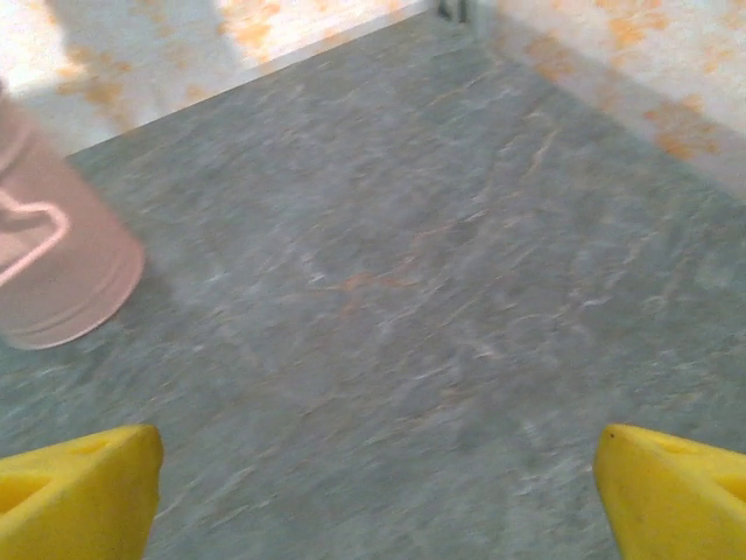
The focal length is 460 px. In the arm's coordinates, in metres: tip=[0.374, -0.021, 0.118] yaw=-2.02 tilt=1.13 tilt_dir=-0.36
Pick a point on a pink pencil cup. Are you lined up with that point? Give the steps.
Pink pencil cup: pixel (47, 268)
Going straight down, the gripper lands at: (430, 534)
Offset right in the image ≈ -0.178 m
Offset up in the image ≈ 0.114 m
Image right, in the arm's axes = (cos(yaw), sin(yaw)) = (cos(-2.02), sin(-2.02)) = (-0.434, -0.901)
Image up, in the arm's axes = (-sin(yaw), cos(yaw)) = (0.901, -0.434)
Move = offset right × image right + offset up × image up = -0.178 × (-0.434, -0.901) + 0.114 × (0.901, -0.434) = (0.180, 0.111) m
Goal = tip + move = (0.374, -0.021) + (0.180, 0.111) = (0.554, 0.090) m
Length of the move = √(0.180² + 0.111²) = 0.211 m
Lined up (within 0.02 m)? 0.211 ≥ 0.02, so no
